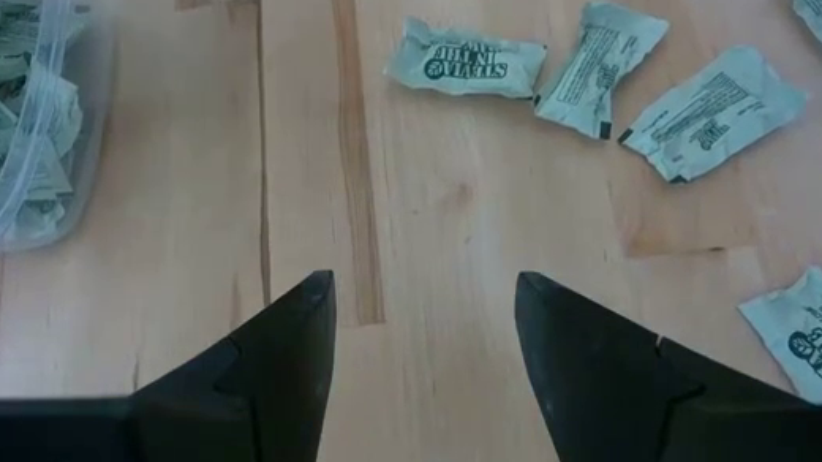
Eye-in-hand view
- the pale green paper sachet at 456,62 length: 0.057 meters
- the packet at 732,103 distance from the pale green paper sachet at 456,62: 0.102 meters
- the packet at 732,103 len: 0.055 meters
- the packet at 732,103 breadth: 0.032 meters
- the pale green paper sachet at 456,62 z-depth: 0.205 meters
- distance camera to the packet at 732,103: 0.185 meters
